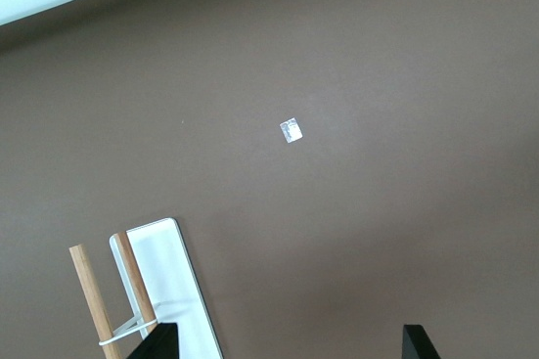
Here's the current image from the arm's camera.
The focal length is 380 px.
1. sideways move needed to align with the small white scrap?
2.9 centimeters to the left
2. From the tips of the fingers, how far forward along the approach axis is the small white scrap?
40.8 centimeters
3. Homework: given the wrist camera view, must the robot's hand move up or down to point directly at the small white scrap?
up
